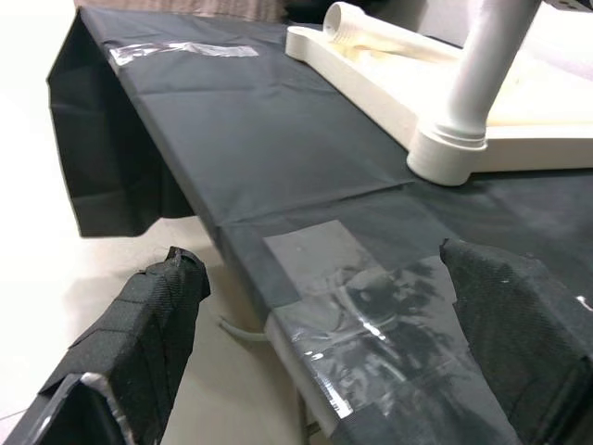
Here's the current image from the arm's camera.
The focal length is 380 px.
The distance from the camera to the surface at [384, 310] comes out to 18.4 centimetres.
The distance from the camera to the surface at [523, 210] comes out to 28.4 centimetres.
The distance from the camera to the surface at [483, 128] comes out to 27.2 centimetres.
The distance from the camera to the surface at [168, 353] comes out to 7.7 centimetres.
The distance from the camera to the surface at [172, 362] comes out to 7.9 centimetres.
